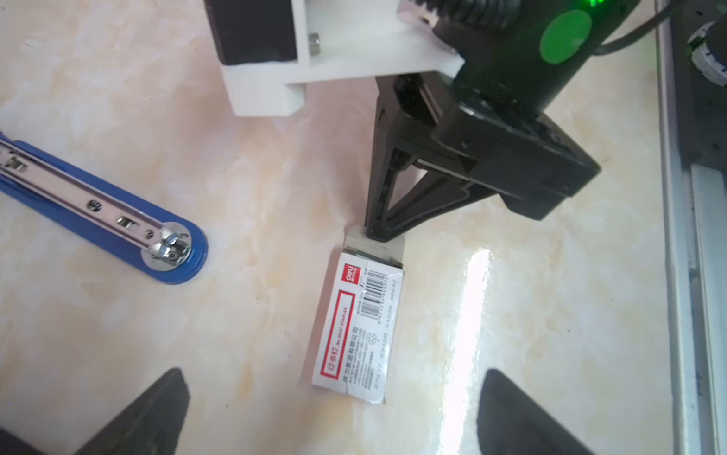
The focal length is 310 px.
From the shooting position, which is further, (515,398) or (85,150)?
(85,150)

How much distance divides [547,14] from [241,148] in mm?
182

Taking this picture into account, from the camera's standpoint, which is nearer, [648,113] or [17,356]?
[17,356]

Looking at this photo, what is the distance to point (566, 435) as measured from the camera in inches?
2.90

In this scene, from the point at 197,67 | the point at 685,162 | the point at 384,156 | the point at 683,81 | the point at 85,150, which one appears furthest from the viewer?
the point at 683,81

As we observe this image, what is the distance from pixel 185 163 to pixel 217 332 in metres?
0.109

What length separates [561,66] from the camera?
112 mm

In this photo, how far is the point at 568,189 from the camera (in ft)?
0.392

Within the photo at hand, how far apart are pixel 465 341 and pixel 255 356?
0.402 feet

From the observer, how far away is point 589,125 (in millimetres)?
259

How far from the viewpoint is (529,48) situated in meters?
0.107

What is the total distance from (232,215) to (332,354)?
0.102 meters

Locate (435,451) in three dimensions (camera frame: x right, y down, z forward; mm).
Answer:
(37, 110, 176)

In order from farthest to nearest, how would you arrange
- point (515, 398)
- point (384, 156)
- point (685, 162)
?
point (685, 162) → point (384, 156) → point (515, 398)

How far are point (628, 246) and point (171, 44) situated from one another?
0.363 metres

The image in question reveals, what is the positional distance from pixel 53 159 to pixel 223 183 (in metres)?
0.115

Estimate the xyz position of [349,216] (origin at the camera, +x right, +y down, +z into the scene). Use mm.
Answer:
(-10, -7, 207)

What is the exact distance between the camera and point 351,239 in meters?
0.202

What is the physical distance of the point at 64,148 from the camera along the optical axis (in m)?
0.191

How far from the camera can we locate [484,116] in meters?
0.098

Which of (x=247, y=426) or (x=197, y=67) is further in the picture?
(x=197, y=67)

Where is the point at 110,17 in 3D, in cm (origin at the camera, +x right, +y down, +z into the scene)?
(-21.0, -16.3, 22.8)

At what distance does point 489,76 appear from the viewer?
0.113 meters
